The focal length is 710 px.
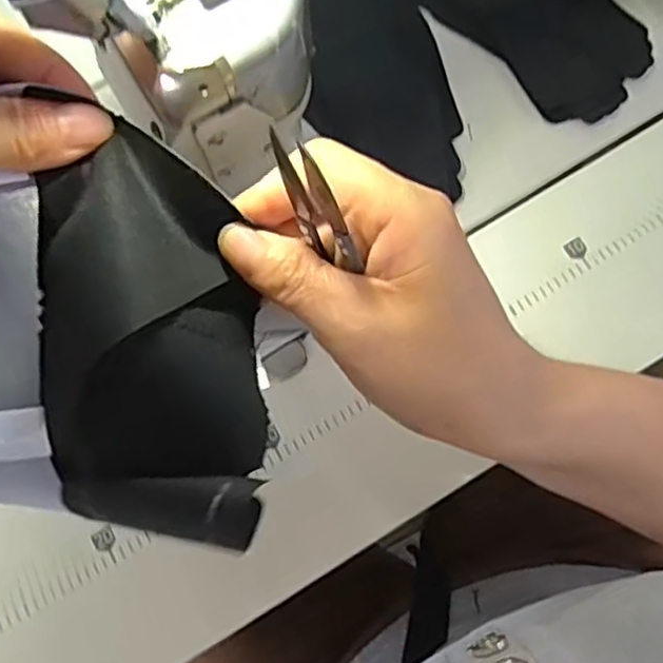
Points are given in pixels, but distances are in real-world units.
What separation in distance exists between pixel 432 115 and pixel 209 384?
9.21 inches

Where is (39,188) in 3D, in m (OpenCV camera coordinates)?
(-0.091, -0.045, 0.226)

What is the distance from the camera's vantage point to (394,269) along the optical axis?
0.225 m

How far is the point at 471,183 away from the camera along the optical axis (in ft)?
1.306

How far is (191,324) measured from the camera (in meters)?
0.231

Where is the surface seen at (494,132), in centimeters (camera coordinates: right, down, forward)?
(9.3, -11.4, 39.9)

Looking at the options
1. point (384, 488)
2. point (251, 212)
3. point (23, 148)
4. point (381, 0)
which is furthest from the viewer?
point (381, 0)

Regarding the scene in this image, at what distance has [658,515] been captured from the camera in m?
0.285

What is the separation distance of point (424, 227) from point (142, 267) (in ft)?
0.294

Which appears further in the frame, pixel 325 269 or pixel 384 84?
pixel 384 84

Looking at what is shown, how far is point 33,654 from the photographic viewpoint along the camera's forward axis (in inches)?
15.23

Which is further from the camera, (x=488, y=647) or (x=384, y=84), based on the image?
(x=384, y=84)

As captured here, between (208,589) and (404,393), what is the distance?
0.743ft

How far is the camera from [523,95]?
39.7 cm

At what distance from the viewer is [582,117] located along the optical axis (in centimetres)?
39.5

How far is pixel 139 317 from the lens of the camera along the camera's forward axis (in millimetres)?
223

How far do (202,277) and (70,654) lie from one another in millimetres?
260

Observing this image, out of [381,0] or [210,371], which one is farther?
[381,0]

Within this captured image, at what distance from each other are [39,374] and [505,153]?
0.278m

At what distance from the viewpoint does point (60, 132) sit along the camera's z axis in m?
0.219

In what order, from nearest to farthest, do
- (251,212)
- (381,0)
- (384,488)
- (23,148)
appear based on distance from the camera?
(23,148), (251,212), (384,488), (381,0)

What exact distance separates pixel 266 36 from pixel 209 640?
30.8 cm

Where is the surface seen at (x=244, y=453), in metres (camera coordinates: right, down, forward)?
(-0.028, 0.039, 0.229)
